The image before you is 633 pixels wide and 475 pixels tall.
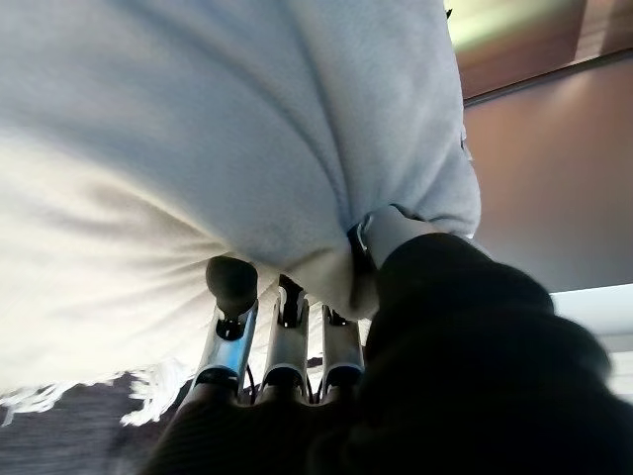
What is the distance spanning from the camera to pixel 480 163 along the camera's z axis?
102.8 centimetres

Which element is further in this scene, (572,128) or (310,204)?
(572,128)

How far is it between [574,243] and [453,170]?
94.6cm

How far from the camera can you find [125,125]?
0.075m

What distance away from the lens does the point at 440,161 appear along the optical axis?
11.1cm

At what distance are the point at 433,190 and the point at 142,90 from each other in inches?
3.75

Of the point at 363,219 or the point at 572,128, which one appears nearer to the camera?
the point at 363,219

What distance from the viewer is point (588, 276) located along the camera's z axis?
766mm

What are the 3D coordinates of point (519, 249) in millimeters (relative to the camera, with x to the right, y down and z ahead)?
(574, 27, 852)

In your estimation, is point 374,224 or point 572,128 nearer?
point 374,224

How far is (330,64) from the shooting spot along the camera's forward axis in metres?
0.087

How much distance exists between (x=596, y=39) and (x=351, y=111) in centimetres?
134.0

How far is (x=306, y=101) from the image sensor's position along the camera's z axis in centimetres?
8.7

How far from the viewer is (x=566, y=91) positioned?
1004 millimetres

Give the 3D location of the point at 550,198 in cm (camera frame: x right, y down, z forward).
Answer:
(68.8, -12.2, 88.7)

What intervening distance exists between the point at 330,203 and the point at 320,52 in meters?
0.042

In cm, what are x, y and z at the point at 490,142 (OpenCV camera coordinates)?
(60.5, -33.6, 105.1)

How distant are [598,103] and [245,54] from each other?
51.50 inches

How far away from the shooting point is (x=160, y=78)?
0.247 ft

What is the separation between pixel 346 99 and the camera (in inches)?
3.53

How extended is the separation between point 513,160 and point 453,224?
1.079 meters
